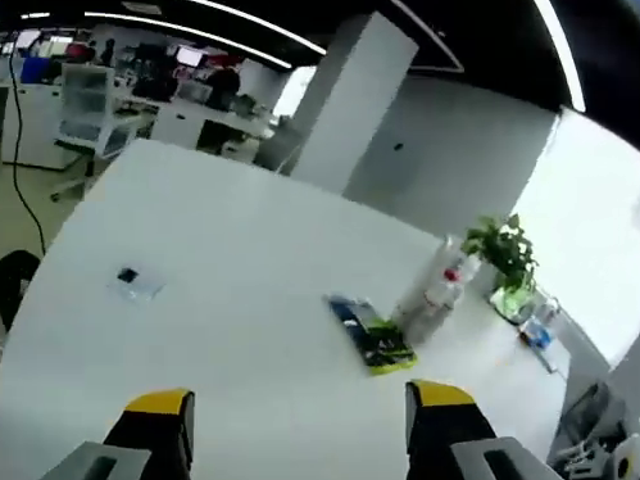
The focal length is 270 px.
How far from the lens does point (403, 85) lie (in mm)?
3408

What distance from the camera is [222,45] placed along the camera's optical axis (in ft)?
14.55

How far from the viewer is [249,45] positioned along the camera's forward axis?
14.633 ft

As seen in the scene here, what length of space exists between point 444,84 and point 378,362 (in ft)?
12.26

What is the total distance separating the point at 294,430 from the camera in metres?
0.20

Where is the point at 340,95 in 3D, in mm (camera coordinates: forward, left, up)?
(2538, -239, 1495)

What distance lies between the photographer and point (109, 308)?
0.694 ft

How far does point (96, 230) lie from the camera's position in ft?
0.96

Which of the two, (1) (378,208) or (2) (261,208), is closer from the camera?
(2) (261,208)

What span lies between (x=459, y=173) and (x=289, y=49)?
4.32 meters

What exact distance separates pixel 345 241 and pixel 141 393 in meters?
0.58

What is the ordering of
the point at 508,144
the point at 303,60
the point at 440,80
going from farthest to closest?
1. the point at 303,60
2. the point at 440,80
3. the point at 508,144

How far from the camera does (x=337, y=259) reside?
57.3cm

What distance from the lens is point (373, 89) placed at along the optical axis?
260.7 cm

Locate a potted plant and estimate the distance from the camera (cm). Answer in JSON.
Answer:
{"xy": [508, 257], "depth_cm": 94.5}

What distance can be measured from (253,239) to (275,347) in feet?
0.79

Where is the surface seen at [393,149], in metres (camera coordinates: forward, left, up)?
(3.426, -0.989, 1.214)

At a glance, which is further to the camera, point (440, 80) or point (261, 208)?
point (440, 80)

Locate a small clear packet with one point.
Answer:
(135, 281)
